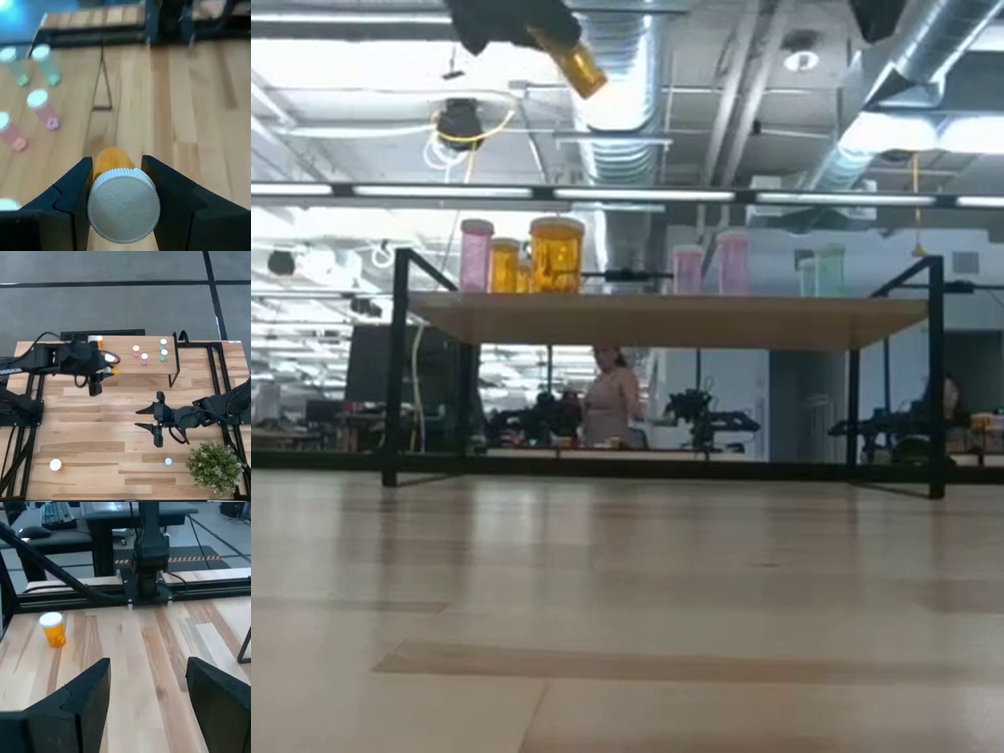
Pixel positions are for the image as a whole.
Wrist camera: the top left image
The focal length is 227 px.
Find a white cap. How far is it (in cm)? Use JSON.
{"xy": [123, 202], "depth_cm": 7.7}
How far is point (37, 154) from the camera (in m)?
0.303
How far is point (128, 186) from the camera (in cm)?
7.8
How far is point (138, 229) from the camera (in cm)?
7.7
